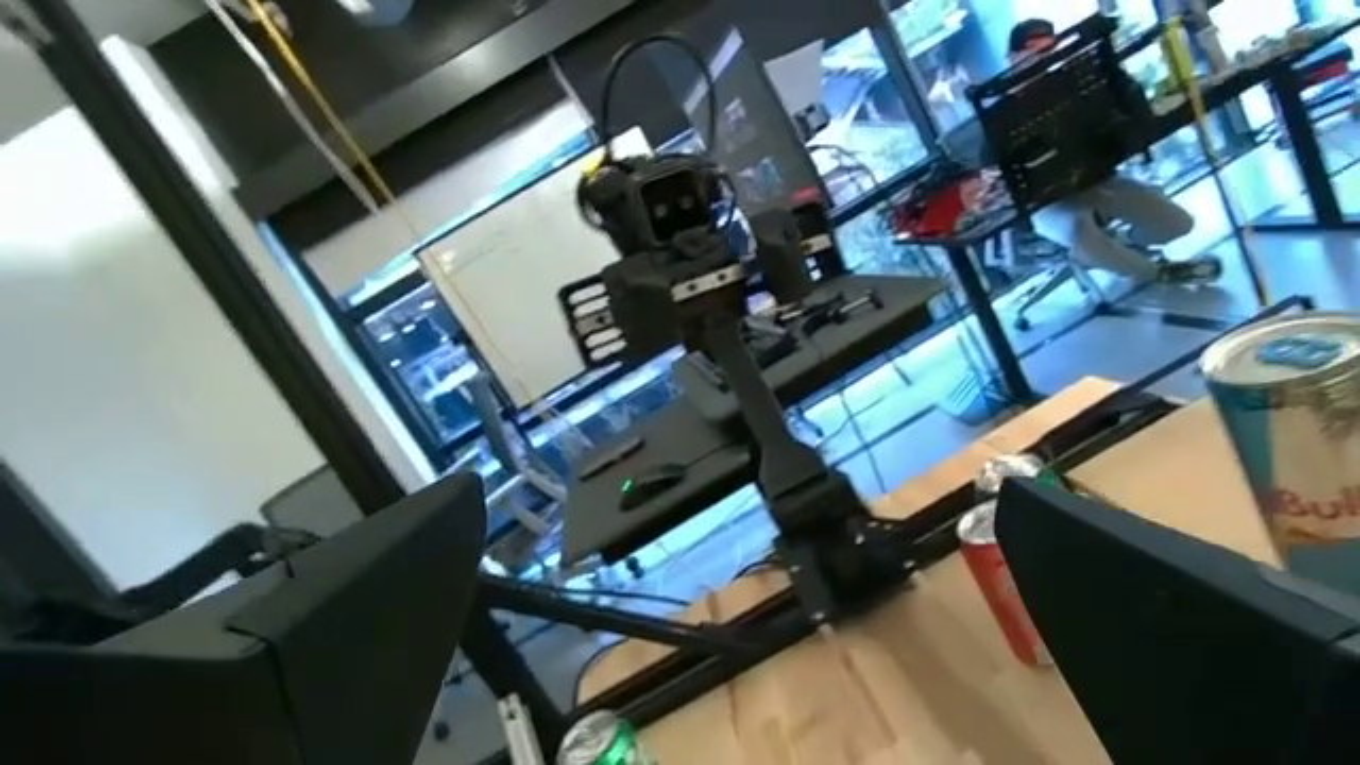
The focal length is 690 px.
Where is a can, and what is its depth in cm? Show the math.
Position in the image: (984, 570)
Opposite edges: (972, 511), (1028, 666)
Size in pixels = sqrt((1028 - 972)^2 + (666 - 511)^2) = 165 px
Physical size: about 13.0 cm
Depth = focal length * physical size / size in pixels = 690 * 13.0 / 165 = 54.4 cm
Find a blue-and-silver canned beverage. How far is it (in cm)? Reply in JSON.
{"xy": [1282, 368], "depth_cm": 25.2}
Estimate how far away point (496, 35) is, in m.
3.163
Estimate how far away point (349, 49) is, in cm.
313.5
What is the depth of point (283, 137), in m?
3.233
